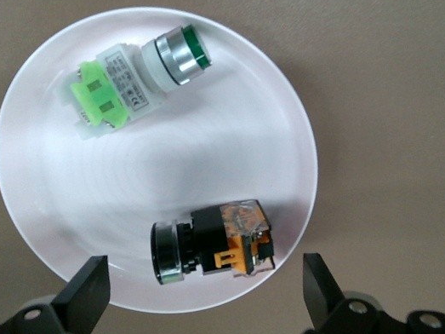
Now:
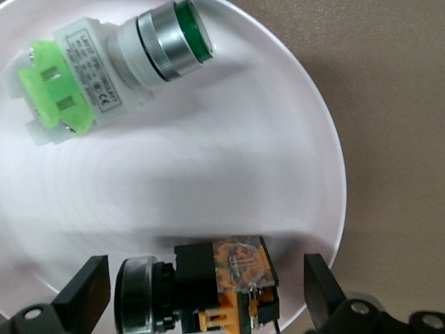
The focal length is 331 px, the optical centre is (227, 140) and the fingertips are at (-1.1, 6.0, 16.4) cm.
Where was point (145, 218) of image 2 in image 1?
[165, 191]
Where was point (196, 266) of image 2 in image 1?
[209, 222]
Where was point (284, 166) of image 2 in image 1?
[270, 144]
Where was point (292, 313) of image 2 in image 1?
[284, 255]
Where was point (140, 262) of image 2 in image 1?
[167, 223]
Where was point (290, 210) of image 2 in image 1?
[277, 178]
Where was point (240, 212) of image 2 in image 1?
[239, 181]
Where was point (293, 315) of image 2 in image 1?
[285, 255]
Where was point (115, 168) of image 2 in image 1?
[140, 154]
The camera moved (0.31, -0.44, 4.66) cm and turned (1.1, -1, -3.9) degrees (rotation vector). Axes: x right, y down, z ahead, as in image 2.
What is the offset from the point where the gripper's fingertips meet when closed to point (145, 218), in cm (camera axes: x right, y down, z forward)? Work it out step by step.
Same point in image 1: (165, 191)
Lens distortion: small
Without the rotation = (165, 191) rotated by (-1.1, 1, 3.9) degrees = (167, 193)
Parallax in y = 193 - 218 = -25 px
Pixels from centre = 193 - 140 = 53 px
Depth = (focal length * move down - pixels from centre * move ahead) / parallax = (331 * (-0.44) - 53 * 4.66) / (-25) = (-145.64 - 246.98) / (-25) = -392.62 / (-25) = 15.7 cm
Right of the camera = (x - centre x) * depth / focal length = (145 - 227) * 15.7 / 331 = -3.9 cm
Down from the camera = (y - centre y) * depth / focal length = (218 - 140) * 15.7 / 331 = 3.7 cm
Offset = (right, down, depth) - fingertips = (-3.9, 3.7, 15.7) - (-1.1, 6.0, 16.4) = (-2.8, -2.3, -0.7) cm
If I closed now, would that point be between the fingertips? no
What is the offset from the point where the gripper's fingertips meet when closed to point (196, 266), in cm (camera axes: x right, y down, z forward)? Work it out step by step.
Same point in image 1: (209, 222)
Lens distortion: small
Without the rotation = (209, 222) rotated by (-1.1, 1, 3.9) degrees = (209, 227)
Parallax in y = 227 - 266 = -39 px
Pixels from centre = 227 - 140 = 87 px
Depth = (focal length * move down - pixels from centre * move ahead) / parallax = (331 * (-0.44) - 87 * 4.66) / (-39) = (-145.64 - 405.42) / (-39) = -551.06 / (-39) = 14.1 cm
Right of the camera = (x - centre x) * depth / focal length = (196 - 227) * 14.1 / 331 = -1.3 cm
Down from the camera = (y - centre y) * depth / focal length = (266 - 140) * 14.1 / 331 = 5.4 cm
Offset = (right, down, depth) - fingertips = (-1.3, 5.4, 14.1) - (-1.1, 6.0, 16.4) = (-0.2, -0.6, -2.3) cm
If I closed now, would that point be between the fingertips? yes
